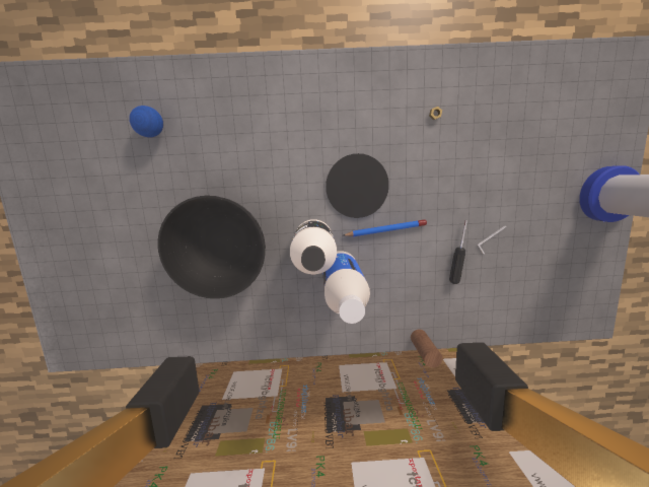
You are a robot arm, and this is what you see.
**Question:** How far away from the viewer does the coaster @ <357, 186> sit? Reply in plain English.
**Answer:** 47.7 cm from the camera.

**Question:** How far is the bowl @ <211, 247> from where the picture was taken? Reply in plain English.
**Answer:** Roughly 49.1 cm from the viewpoint.

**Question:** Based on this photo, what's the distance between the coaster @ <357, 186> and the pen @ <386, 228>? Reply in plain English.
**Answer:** It's about 8.4 cm.

